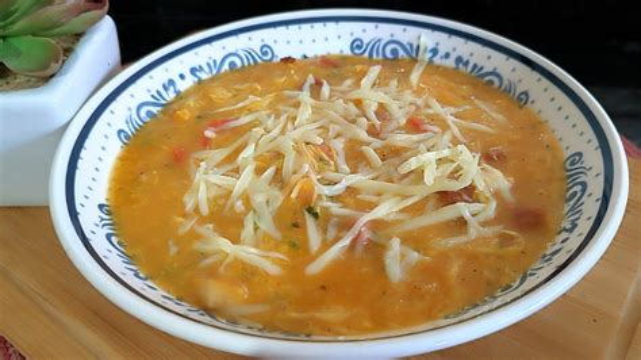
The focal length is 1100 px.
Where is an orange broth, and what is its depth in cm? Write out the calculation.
Pixel: (357, 268)
Edge pixels: (114, 207), (560, 207)
Size in pixels = 560 − 114 = 446 px
True size ≈ 16.7 cm
Distance = focal length × true size ÷ size in pixels = 1100 × 16.7 ÷ 446 = 41.2 cm
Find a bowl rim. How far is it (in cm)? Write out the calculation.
Pixel: (338, 345)
Edge pixels: (54, 219), (622, 207)
Size in pixels = √((622 − 54)² + (219 − 207)²) = 568 px
True size ≈ 18.4 cm
Distance = focal length × true size ÷ size in pixels = 1100 × 18.4 ÷ 568 = 35.6 cm
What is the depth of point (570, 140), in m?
0.449
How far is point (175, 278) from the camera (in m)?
0.395
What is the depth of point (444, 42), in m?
0.520
